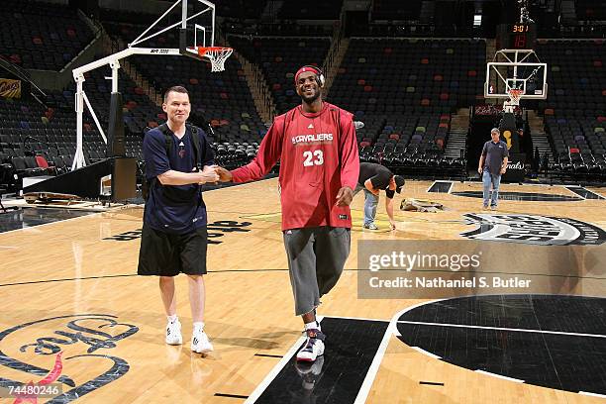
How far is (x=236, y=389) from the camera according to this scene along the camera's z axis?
3.94 metres

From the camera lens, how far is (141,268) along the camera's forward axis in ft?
15.0

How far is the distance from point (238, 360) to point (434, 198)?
12842mm

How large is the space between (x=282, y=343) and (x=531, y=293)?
293 cm

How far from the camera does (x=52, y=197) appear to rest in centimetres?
1309

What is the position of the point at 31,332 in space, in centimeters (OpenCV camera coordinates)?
(-195, 93, 498)

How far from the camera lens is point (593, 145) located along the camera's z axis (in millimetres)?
24875

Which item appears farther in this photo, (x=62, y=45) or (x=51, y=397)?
(x=62, y=45)

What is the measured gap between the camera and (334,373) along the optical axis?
4254mm

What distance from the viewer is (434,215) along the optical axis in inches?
518

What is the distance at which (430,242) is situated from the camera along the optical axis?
9.50m

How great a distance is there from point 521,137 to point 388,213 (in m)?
17.6

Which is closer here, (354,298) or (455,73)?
(354,298)

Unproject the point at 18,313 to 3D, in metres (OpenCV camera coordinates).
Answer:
(-2.26, 0.88, 5.53)

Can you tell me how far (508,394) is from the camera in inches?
155

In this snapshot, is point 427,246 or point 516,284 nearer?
point 516,284

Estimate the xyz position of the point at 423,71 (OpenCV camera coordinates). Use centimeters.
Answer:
(549, -594, 3173)

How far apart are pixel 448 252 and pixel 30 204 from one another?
815cm

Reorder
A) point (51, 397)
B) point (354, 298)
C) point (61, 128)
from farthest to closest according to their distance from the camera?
point (61, 128)
point (354, 298)
point (51, 397)

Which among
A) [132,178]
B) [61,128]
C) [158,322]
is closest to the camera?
[158,322]

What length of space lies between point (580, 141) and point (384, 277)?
20420mm

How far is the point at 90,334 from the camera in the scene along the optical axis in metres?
4.98

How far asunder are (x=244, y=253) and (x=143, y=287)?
7.22ft
